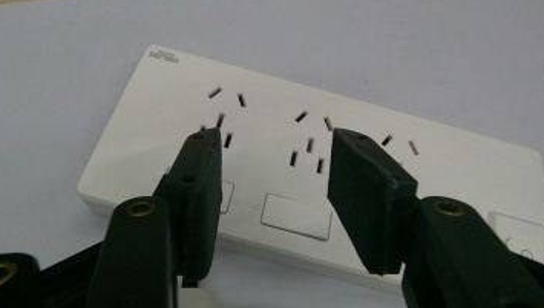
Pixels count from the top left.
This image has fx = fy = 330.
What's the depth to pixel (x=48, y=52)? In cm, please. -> 18.5
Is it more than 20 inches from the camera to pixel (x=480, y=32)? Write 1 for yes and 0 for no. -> 0
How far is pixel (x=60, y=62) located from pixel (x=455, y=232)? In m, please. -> 0.208
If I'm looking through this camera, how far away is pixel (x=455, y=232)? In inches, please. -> 2.7
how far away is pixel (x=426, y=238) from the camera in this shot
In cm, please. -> 6.9
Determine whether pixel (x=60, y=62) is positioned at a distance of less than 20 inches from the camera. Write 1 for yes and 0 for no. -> 1
